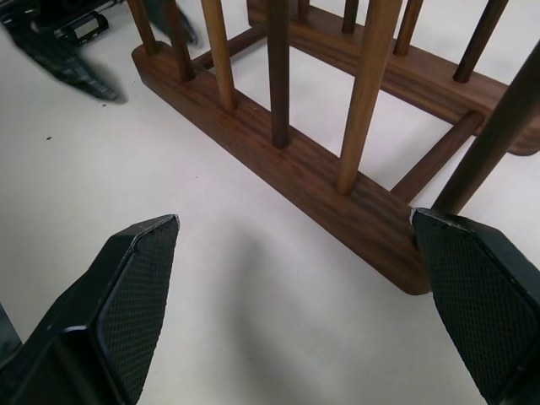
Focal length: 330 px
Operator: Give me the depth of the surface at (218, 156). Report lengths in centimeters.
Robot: 19 cm
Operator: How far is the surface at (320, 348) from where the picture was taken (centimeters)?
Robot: 12 cm
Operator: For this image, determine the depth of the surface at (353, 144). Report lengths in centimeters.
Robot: 12 cm
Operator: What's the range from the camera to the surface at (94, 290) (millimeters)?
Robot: 60 mm
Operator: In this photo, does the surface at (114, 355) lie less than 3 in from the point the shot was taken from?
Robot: yes
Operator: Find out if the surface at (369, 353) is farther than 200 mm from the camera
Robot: no
